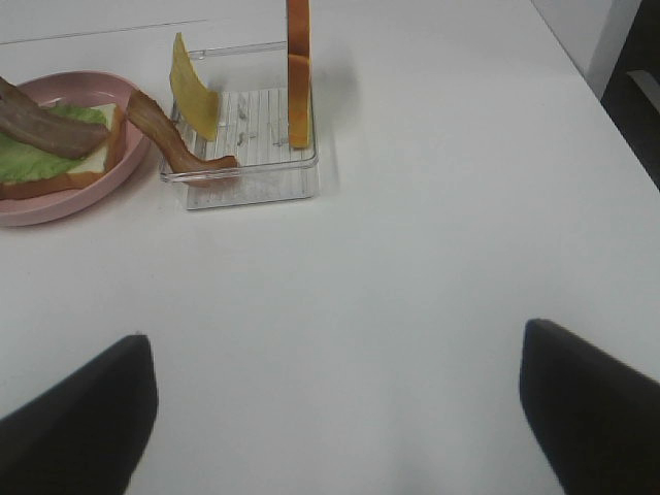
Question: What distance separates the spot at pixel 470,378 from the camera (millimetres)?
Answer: Approx. 346 millimetres.

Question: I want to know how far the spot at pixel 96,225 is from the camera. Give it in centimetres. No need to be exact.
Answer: Approx. 46 centimetres.

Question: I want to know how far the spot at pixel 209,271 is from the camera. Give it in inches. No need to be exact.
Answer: Approx. 17 inches.

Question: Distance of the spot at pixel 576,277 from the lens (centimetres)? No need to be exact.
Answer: Approx. 39 centimetres.

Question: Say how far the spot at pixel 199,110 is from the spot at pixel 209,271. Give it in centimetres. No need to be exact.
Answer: Approx. 19 centimetres.

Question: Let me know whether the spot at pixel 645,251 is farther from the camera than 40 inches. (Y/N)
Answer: N.

